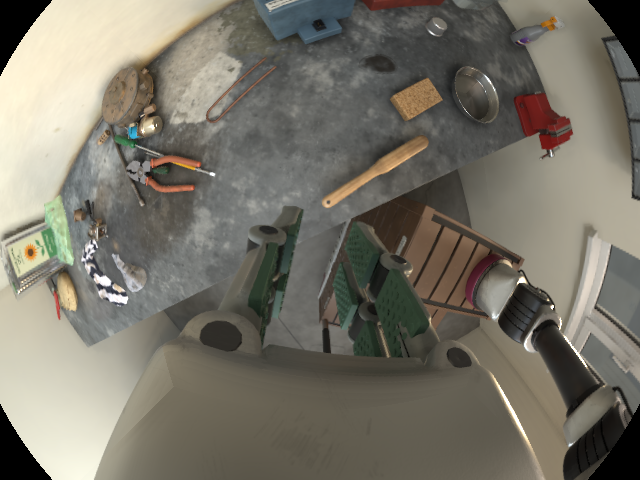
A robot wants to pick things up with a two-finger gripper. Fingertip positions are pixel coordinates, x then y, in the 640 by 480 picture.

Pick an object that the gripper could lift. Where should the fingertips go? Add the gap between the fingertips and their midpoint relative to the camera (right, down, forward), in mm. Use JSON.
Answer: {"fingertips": [[404, 85], [425, 115]], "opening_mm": 82, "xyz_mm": [212, -311, 380]}

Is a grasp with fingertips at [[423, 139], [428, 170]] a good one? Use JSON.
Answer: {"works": false, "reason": "finger_hits_object"}

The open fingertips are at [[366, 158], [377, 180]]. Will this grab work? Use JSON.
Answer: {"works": true}

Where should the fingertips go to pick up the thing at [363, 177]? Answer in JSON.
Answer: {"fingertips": [[369, 159], [381, 179]]}

